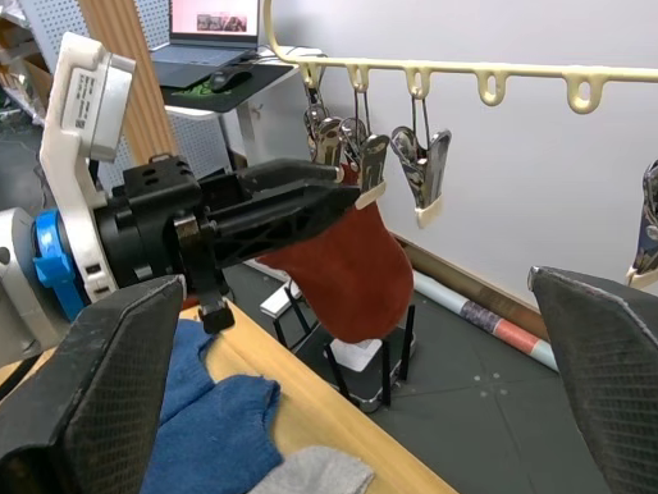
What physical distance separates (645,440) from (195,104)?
3.480ft

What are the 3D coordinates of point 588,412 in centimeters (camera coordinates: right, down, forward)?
(4.5, 2.9, 8.8)

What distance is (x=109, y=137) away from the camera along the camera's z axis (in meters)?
0.185

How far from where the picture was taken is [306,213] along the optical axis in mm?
211

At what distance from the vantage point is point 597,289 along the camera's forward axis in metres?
0.086

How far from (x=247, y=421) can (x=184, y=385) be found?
0.064 m

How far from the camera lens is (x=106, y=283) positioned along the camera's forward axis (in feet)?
0.619

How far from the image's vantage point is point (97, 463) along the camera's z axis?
0.213 feet

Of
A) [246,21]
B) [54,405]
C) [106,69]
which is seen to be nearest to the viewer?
[54,405]

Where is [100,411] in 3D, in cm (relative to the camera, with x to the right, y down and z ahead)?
(-3.0, 2.2, 6.6)

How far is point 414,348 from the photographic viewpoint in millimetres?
1234

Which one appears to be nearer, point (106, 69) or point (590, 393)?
point (590, 393)

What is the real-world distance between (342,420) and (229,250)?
0.212 meters

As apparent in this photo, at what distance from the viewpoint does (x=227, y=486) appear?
32.3 centimetres

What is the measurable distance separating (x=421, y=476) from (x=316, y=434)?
7.7 centimetres

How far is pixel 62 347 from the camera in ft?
0.230

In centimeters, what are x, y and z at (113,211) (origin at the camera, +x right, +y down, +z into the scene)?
(-8.5, -1.4, 19.5)

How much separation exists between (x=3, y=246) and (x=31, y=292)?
0.064ft

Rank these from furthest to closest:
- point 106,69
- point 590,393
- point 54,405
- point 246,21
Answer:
point 246,21 → point 106,69 → point 590,393 → point 54,405

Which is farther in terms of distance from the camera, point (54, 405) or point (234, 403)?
point (234, 403)

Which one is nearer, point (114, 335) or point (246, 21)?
point (114, 335)

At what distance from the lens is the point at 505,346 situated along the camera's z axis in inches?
47.94

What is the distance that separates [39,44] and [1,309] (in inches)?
62.46
